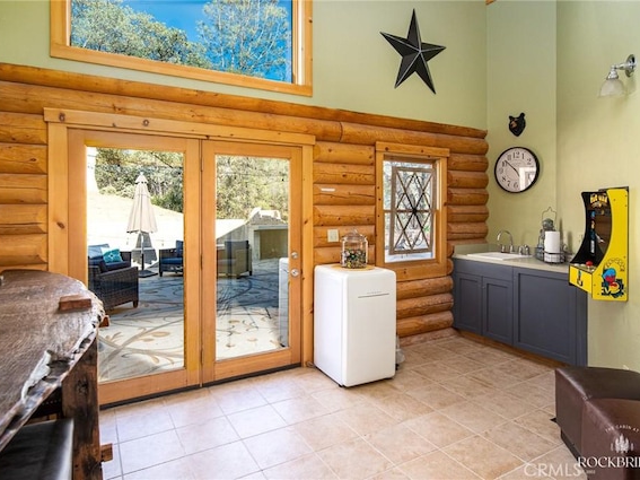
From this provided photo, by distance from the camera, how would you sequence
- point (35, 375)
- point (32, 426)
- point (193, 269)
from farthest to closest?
point (193, 269)
point (32, 426)
point (35, 375)

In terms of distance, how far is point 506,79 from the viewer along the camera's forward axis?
4983 millimetres

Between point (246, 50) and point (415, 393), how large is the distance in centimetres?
348

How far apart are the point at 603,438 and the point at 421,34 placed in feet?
14.2

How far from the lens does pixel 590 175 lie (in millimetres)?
3693

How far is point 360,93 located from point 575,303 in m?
2.93

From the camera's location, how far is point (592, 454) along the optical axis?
2.13 meters

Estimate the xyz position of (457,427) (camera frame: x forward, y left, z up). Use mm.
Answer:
(2844, -985, -1342)

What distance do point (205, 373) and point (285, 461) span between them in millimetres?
1309

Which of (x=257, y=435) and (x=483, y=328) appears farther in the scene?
(x=483, y=328)

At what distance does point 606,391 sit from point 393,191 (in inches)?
111

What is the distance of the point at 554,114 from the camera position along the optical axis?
4.45m

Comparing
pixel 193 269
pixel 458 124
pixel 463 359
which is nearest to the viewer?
pixel 193 269

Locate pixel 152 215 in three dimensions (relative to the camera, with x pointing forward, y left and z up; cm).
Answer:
(328, 140, 21)

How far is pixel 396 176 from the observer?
464 centimetres

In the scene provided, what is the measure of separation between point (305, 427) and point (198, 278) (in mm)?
1516

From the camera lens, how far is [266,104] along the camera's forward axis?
363 cm

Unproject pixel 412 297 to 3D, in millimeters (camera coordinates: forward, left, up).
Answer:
(4721, -1100, -686)

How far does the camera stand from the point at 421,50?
4645 millimetres

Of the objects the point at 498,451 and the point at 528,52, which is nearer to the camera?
the point at 498,451

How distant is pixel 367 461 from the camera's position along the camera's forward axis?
96.7 inches

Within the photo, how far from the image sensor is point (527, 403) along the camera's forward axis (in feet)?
10.6

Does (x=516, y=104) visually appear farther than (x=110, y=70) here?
Yes
